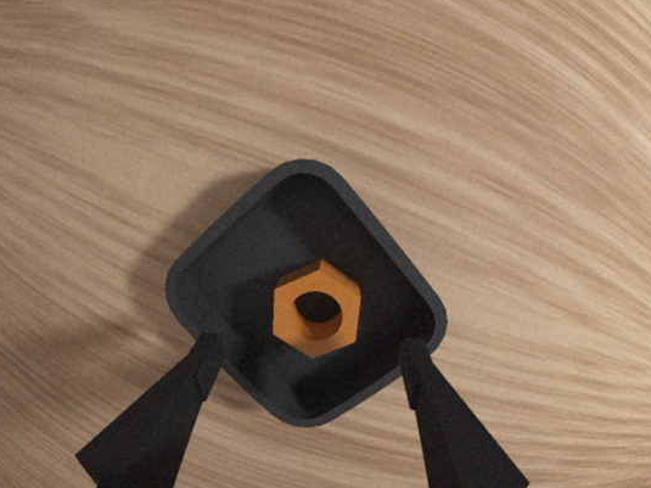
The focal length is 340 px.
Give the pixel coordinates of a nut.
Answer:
(310, 331)

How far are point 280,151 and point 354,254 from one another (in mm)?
62

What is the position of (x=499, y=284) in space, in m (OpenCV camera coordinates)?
(0.095, 0.022, 0.170)

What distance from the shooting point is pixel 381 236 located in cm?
13.8

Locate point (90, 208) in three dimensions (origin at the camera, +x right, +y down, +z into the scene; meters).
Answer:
(-0.142, -0.020, 0.171)

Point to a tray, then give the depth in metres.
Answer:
(287, 247), 0.167 metres

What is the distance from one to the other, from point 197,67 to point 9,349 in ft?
0.941

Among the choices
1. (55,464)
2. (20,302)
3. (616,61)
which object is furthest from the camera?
(55,464)

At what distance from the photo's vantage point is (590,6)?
133mm

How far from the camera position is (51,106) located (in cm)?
16.0

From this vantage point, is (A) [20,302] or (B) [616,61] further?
(A) [20,302]

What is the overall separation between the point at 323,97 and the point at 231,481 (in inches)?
10.38

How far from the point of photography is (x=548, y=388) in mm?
182

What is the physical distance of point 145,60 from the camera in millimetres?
154

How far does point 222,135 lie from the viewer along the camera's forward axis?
0.161 meters

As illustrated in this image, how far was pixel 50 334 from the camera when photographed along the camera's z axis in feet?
0.626

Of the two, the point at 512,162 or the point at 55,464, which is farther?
the point at 55,464

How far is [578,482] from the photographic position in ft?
0.669

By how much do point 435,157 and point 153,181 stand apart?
148 millimetres
